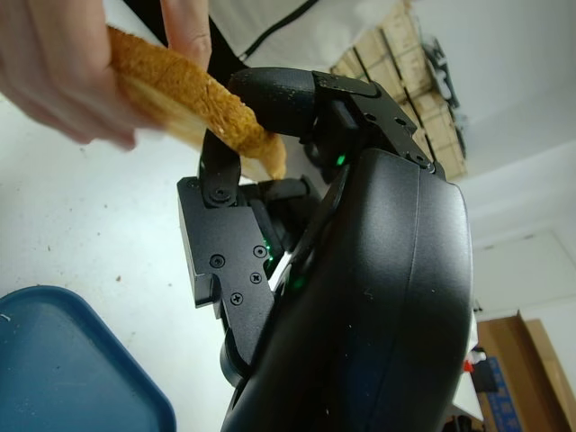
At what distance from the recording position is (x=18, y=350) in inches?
6.42

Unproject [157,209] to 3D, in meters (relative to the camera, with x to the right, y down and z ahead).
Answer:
(-0.136, -0.004, 0.299)

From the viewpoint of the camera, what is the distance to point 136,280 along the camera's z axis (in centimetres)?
24.9

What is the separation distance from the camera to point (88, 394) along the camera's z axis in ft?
0.608

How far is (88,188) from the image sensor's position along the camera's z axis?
243 mm

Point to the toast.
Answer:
(193,95)

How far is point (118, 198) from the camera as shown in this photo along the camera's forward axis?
264mm

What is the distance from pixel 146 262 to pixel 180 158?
0.510 ft

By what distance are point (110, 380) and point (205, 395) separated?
0.102 m

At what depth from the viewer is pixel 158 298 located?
0.860 feet

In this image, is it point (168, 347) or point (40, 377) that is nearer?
point (40, 377)

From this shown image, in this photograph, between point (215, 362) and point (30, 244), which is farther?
point (215, 362)

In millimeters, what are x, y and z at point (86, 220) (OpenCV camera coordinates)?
(-166, 6, 232)

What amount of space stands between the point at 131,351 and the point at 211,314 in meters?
0.096

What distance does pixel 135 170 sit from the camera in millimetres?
293

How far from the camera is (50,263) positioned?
198 mm

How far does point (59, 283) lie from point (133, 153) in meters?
0.154
